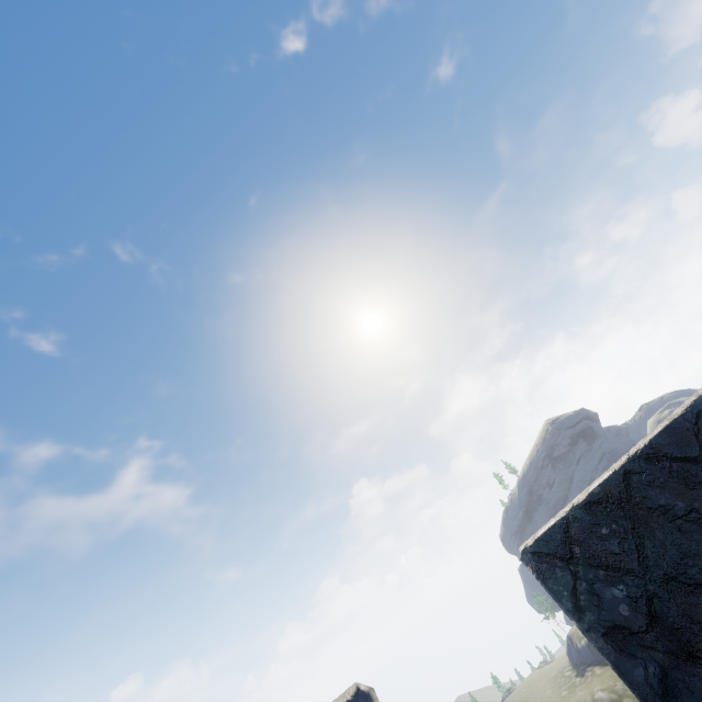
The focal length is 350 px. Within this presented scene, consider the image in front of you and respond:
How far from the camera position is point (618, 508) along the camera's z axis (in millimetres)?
1668

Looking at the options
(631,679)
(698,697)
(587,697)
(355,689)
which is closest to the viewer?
(355,689)

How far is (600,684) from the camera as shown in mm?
74688

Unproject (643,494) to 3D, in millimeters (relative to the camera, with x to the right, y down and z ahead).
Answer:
(1358, 665, 1631)

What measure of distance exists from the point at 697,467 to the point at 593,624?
0.85 m

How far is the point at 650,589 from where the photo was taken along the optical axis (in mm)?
1532

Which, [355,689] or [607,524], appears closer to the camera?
[355,689]

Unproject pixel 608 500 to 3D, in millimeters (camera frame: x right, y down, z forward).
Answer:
(1243, 724, 1696)

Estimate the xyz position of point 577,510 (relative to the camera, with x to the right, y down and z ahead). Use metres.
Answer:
(1.13, 0.80, 1.75)

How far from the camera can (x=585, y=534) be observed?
171cm

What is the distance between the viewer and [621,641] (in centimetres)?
154

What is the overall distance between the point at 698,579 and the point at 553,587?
1.85 feet

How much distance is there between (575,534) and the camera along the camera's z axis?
5.68 ft

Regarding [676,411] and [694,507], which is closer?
[694,507]

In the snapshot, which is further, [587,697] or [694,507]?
[587,697]

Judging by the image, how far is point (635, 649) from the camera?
151 cm

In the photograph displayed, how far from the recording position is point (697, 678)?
1393 millimetres

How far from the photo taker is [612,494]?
5.56 ft

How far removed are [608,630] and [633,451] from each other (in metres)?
0.81

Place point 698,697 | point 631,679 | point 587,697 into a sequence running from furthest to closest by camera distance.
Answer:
point 587,697 > point 631,679 > point 698,697

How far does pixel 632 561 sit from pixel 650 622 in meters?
0.23

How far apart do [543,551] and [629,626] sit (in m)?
0.39

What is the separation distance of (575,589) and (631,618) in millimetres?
212
